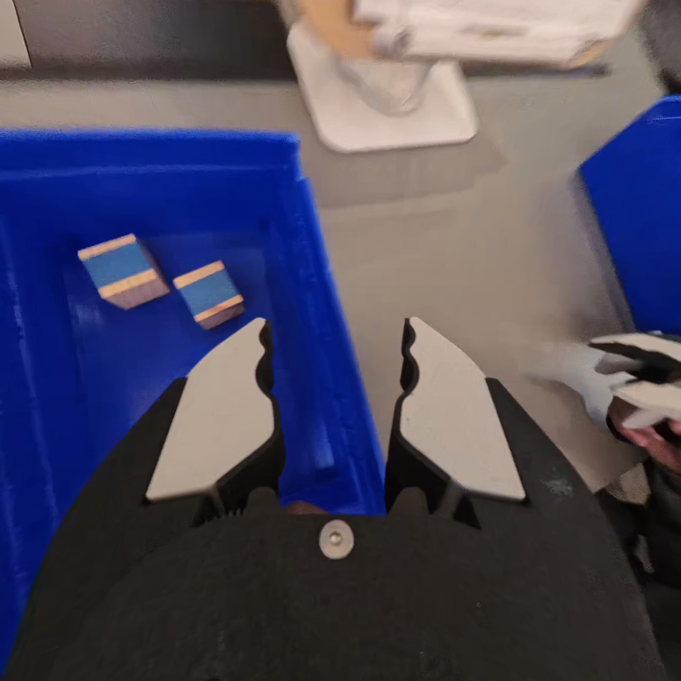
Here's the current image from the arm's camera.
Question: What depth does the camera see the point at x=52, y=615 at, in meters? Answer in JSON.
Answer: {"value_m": 0.044}

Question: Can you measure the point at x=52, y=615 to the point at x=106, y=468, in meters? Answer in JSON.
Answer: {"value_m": 0.026}

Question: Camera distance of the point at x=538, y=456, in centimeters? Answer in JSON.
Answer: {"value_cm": 6.7}

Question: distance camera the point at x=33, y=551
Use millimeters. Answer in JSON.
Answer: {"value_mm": 160}

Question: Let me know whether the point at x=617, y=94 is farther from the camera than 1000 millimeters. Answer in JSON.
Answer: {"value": false}

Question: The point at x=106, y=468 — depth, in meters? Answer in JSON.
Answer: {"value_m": 0.064}

